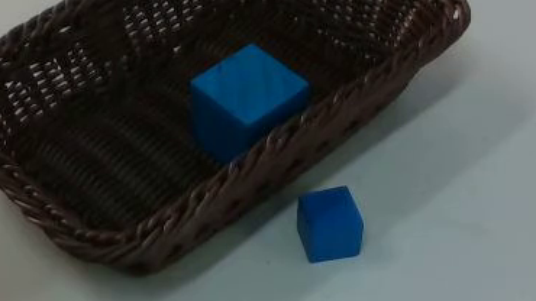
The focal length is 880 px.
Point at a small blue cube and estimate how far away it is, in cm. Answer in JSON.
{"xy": [244, 96], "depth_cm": 50.1}
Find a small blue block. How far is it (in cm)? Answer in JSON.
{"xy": [331, 226], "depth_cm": 48.2}
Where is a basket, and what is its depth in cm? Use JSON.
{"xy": [67, 110], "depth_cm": 57.9}
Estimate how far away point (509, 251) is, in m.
0.49
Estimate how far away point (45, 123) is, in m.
0.57
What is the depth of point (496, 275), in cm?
48.4
